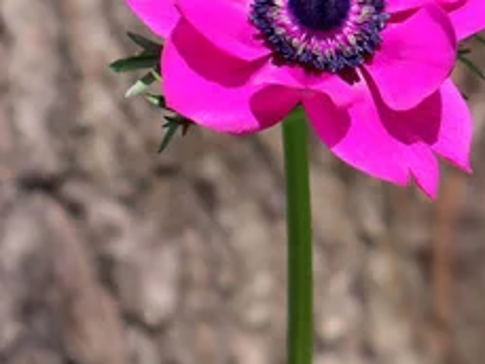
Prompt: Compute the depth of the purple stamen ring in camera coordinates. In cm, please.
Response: approx. 35.5cm

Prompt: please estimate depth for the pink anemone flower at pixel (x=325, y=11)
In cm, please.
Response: approx. 35.5cm

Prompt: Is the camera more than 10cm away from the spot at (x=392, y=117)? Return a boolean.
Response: true

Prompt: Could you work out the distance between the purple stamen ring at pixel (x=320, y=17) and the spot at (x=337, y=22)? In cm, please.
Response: approx. 0.3cm

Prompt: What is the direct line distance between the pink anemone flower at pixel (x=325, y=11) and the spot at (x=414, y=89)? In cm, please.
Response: approx. 1.9cm

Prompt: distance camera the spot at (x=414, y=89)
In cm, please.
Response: approx. 35.3cm

